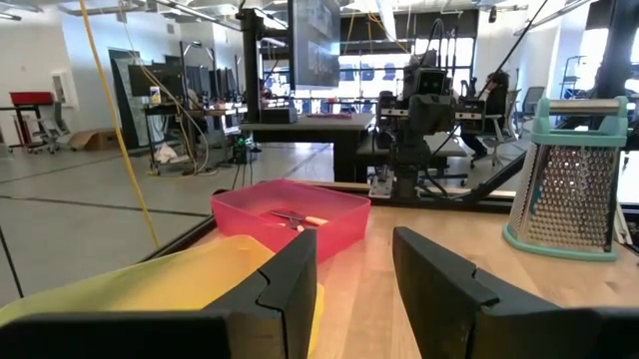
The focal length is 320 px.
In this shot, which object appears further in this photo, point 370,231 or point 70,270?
point 70,270

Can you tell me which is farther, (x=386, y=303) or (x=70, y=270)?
(x=70, y=270)

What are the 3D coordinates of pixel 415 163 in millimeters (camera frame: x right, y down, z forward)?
(204, -43, 705)

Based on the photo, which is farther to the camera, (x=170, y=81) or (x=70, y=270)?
(x=170, y=81)

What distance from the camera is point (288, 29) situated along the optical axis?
0.998 metres

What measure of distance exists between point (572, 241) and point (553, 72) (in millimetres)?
5252

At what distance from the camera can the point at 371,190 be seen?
787 millimetres

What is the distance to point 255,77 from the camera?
117.4 cm

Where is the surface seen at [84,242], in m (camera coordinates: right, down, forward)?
(-1.894, 0.478, 2.550)

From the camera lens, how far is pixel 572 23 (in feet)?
14.455

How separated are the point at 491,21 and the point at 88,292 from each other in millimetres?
5759

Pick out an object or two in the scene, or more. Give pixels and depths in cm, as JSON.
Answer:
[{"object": "teal-framed rack", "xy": [569, 189], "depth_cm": 49.8}]

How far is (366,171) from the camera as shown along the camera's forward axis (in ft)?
3.561

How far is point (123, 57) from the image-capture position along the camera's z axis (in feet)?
17.279

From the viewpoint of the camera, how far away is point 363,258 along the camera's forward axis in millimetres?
513

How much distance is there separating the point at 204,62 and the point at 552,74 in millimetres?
5299

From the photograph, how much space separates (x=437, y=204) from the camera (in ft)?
2.352

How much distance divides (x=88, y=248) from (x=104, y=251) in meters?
0.179
